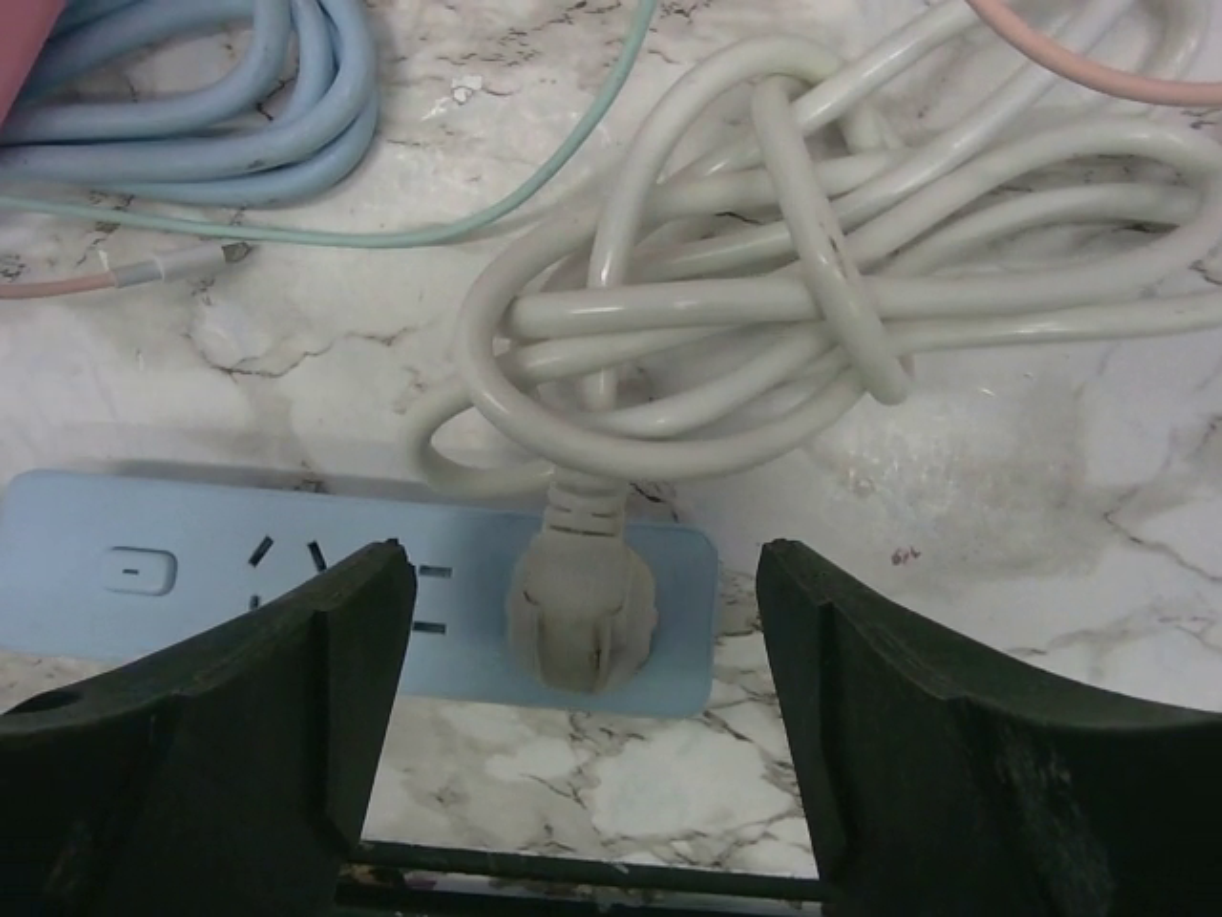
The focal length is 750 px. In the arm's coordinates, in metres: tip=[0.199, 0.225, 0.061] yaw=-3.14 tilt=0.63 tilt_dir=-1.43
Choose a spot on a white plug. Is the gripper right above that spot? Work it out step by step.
White plug: at (583, 616)
Going straight down, the gripper lands at: (585, 561)
Error right in the image ~ 0.000 m
Error up in the image ~ -0.008 m
Image right, in the arm's axes = (cos(yaw), sin(yaw)) = (cos(-3.14), sin(-3.14)) = (-1.000, -0.002)
Image up, in the arm's axes = (-sin(yaw), cos(yaw)) = (0.002, -1.000)
Move = error right * image right + error up * image up = 0.000 * (-1.000, -0.002) + (-0.008) * (0.002, -1.000) = (0.000, 0.008) m
Goal = tip + move = (0.199, 0.225) + (0.000, 0.008) = (0.199, 0.233) m
Length of the move = sqrt(0.000**2 + 0.008**2) = 0.008 m
Lined up (within 0.02 m)? 0.008 < 0.02, so yes
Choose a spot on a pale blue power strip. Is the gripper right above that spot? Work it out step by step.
Pale blue power strip: at (121, 568)
Going straight down, the gripper lands at: (585, 561)
Error right in the image ~ -0.113 m
Error up in the image ~ -0.010 m
Image right, in the arm's axes = (cos(yaw), sin(yaw)) = (cos(-3.14), sin(-3.14)) = (-1.000, -0.002)
Image up, in the arm's axes = (-sin(yaw), cos(yaw)) = (0.002, -1.000)
Move = error right * image right + error up * image up = -0.113 * (-1.000, -0.002) + (-0.010) * (0.002, -1.000) = (0.113, 0.010) m
Goal = tip + move = (0.199, 0.225) + (0.113, 0.010) = (0.312, 0.235) m
Length of the move = sqrt(0.113**2 + 0.010**2) = 0.113 m
Lined up (within 0.02 m)? 0.113 >= 0.02, so no
